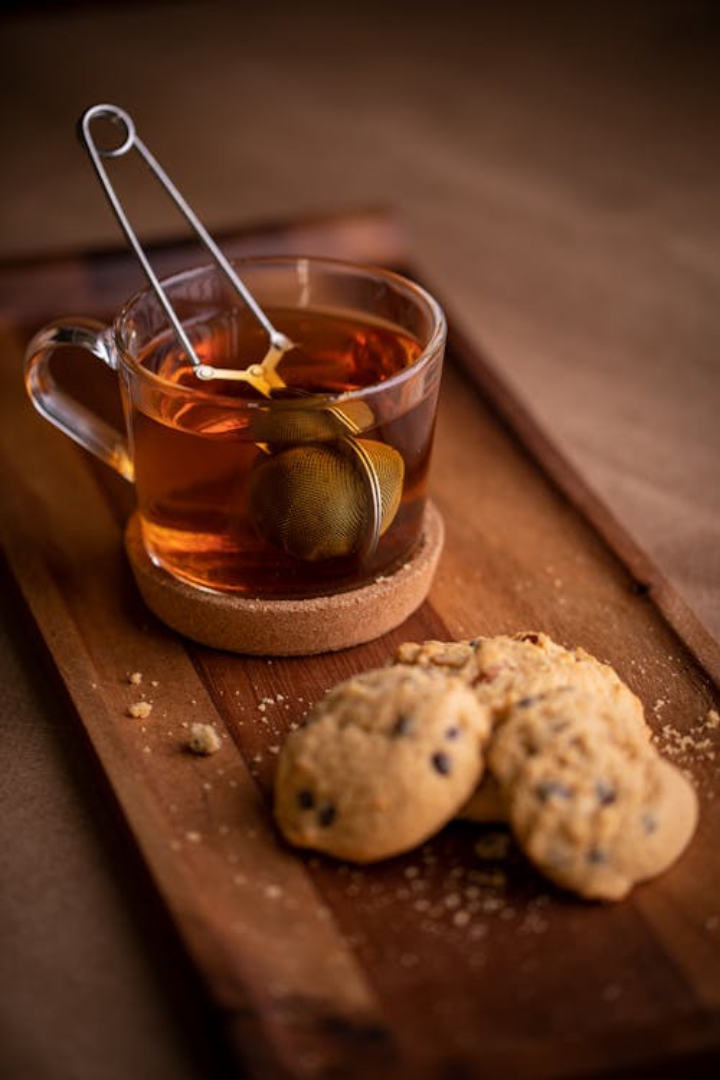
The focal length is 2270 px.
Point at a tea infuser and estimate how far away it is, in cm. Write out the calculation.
Pixel: (311, 441)
Endpoints: (91, 108), (367, 553)
Size in pixels = sqrt((367 - 91)**2 + (553 - 108)**2) = 524 px
Physical size ~ 13.7 cm
Distance = focal length * physical size / size in pixels = 2270 * 13.7 / 524 = 59.3 cm
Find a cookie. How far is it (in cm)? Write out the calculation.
Pixel: (526, 673)
Endpoints: (399, 647), (638, 699)
Size in pixels = sqrt((638 - 399)**2 + (699 - 647)**2) = 245 px
Physical size ~ 6.2 cm
Distance = focal length * physical size / size in pixels = 2270 * 6.2 / 245 = 57.4 cm
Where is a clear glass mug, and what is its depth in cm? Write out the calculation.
Pixel: (254, 444)
Endpoints: (29, 389), (429, 447)
Size in pixels = sqrt((429 - 29)**2 + (447 - 389)**2) = 404 px
Physical size ~ 10.9 cm
Distance = focal length * physical size / size in pixels = 2270 * 10.9 / 404 = 61.2 cm
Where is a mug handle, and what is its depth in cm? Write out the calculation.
Pixel: (69, 403)
Endpoints: (49, 323), (131, 481)
Size in pixels = sqrt((131 - 49)**2 + (481 - 323)**2) = 178 px
Physical size ~ 5.1 cm
Distance = focal length * physical size / size in pixels = 2270 * 5.1 / 178 = 65.0 cm
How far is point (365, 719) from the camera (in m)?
0.552
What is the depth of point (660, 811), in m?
0.539
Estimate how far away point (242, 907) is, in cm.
53.8
